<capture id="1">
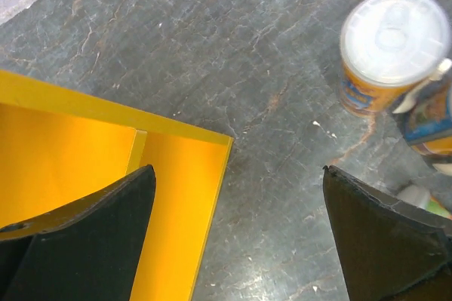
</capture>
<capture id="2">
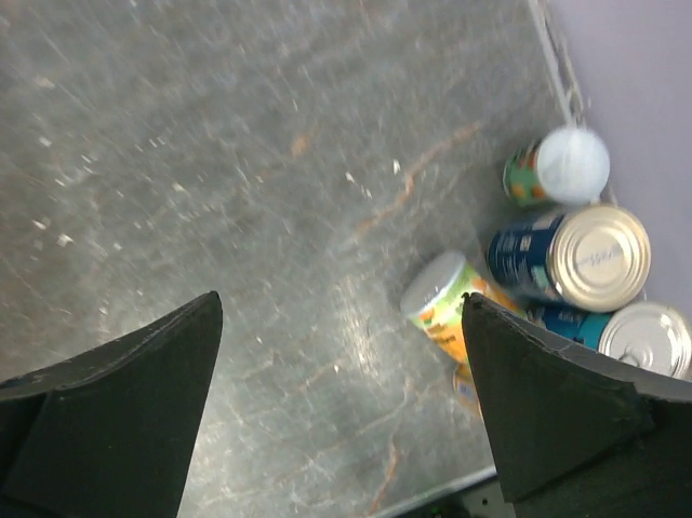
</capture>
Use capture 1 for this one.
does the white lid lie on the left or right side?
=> Right.
